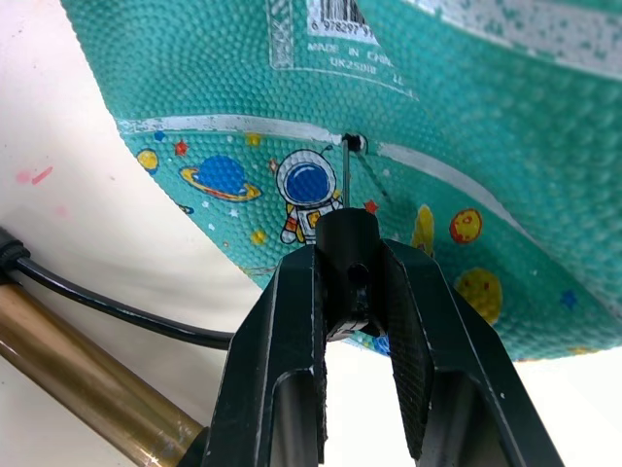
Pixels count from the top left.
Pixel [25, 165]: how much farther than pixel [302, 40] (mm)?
It's 109 millimetres farther away.
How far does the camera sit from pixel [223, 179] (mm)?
About 119 millimetres from the camera.
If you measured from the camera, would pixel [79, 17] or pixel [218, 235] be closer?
I'd say pixel [79, 17].
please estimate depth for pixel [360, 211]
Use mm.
Looks like 99 millimetres.
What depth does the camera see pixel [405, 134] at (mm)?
It's roughly 101 millimetres from the lens.
